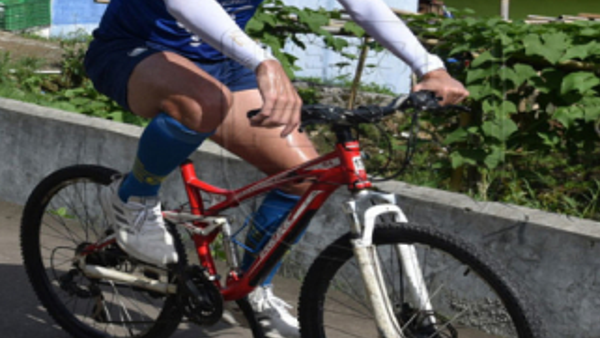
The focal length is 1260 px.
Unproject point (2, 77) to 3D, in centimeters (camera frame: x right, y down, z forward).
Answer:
(-239, -74, 1022)

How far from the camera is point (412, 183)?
6.00m

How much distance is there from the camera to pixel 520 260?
4.99 meters

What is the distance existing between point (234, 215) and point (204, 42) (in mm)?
727

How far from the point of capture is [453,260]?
355 cm

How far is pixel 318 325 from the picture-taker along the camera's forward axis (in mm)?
3959

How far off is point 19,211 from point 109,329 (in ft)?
8.55

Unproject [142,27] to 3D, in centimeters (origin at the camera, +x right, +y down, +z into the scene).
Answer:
(-52, -48, 422)

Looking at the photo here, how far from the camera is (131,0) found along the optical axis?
4226 mm

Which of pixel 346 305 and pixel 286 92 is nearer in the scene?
pixel 286 92

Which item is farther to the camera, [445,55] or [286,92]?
[445,55]

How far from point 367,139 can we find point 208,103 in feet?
1.71

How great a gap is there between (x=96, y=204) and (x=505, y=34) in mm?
2473

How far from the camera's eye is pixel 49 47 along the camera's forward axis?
1584cm

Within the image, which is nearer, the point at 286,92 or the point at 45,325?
the point at 286,92

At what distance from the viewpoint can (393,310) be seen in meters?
3.75

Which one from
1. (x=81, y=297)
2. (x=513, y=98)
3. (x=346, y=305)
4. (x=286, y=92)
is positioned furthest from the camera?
(x=513, y=98)

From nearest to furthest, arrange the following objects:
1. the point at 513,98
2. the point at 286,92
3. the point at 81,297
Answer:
the point at 286,92 → the point at 81,297 → the point at 513,98

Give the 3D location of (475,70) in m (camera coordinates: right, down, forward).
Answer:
(0.87, -0.49, 6.15)

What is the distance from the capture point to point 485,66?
622 centimetres

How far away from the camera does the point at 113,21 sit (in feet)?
14.1

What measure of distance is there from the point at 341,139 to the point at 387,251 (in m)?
0.36

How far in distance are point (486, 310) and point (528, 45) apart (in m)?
2.71
